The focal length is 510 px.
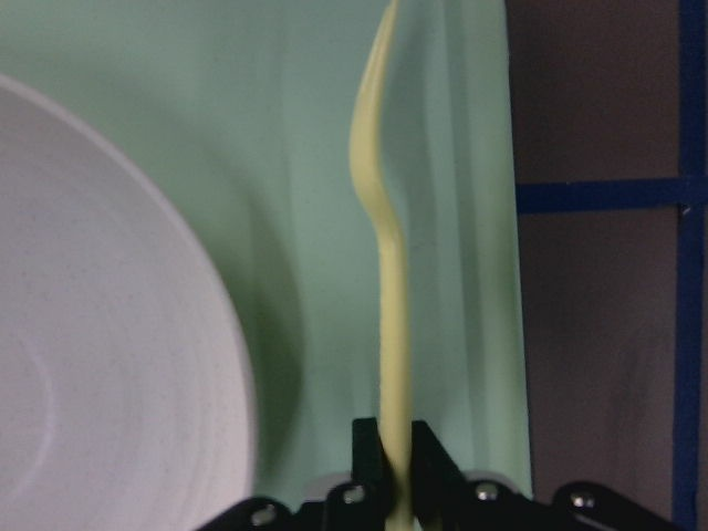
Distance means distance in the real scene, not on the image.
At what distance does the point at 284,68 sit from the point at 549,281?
4.33 inches

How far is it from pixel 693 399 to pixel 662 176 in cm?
8.0

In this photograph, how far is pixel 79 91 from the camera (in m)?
0.154

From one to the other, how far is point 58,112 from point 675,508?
0.234m

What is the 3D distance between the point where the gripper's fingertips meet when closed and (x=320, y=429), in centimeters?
2.5

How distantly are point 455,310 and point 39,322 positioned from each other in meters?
0.129

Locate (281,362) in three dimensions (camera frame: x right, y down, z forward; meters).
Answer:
(-0.024, 0.031, 0.166)

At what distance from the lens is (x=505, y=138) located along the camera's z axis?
163 millimetres

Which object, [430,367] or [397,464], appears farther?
[430,367]

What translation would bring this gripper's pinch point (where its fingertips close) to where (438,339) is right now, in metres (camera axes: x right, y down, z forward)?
(0.015, -0.034, 0.009)

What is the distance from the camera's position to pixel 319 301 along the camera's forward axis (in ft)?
0.543

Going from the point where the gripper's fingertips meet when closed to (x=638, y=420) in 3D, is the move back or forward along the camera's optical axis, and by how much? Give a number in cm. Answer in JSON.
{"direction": "forward", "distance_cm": 1.9}

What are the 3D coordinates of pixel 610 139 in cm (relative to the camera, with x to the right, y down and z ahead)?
(8.4, -4.2, 17.0)

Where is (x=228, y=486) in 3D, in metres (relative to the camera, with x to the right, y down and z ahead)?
(-0.037, 0.064, 0.150)

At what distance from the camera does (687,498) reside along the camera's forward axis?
184 millimetres

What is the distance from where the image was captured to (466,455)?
17.3 centimetres

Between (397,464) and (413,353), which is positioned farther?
(413,353)

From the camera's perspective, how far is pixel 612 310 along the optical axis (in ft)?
0.574

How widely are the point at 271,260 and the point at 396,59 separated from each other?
0.245ft

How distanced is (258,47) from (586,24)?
0.106 meters

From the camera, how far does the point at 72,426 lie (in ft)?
0.520

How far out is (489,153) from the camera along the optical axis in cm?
16.4

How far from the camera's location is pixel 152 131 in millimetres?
156

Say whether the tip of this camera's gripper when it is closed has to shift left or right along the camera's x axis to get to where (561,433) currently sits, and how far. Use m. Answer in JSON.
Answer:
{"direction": "right", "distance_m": 0.059}
